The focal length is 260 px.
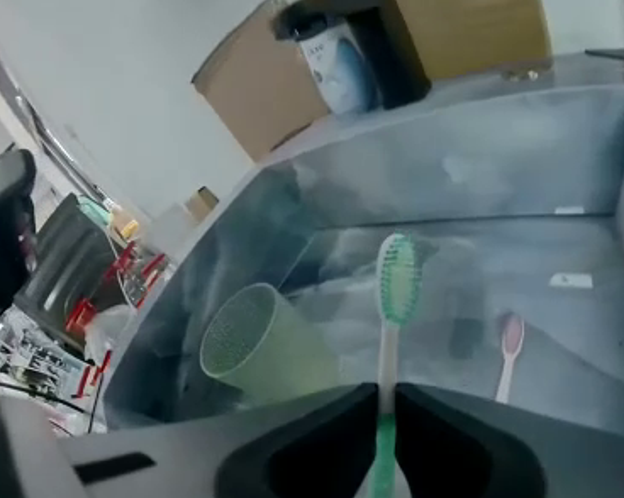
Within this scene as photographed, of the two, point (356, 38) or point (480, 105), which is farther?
point (356, 38)

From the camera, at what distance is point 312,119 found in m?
0.420

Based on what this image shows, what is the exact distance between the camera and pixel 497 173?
0.615 ft

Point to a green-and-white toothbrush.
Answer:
[384, 378]

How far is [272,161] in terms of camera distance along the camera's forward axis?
0.363m

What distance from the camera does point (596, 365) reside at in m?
0.093

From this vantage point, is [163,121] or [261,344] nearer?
[261,344]

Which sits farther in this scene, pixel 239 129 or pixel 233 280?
pixel 239 129

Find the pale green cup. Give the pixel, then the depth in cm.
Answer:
(260, 344), 18.1 cm

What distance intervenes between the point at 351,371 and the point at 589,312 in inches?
8.16

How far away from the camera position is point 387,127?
22.0 centimetres

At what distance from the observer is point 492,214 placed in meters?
0.223

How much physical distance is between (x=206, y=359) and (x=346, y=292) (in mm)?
162

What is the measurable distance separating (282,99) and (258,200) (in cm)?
20.5

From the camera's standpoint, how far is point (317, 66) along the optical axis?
0.261 m

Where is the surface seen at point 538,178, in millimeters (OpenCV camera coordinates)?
(195, -66, 164)

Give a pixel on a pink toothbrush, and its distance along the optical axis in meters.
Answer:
(509, 354), 0.141 meters

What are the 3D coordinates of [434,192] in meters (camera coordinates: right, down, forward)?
(0.128, -0.062, 0.246)

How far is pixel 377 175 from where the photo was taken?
0.273 m

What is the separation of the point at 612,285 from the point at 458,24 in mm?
310
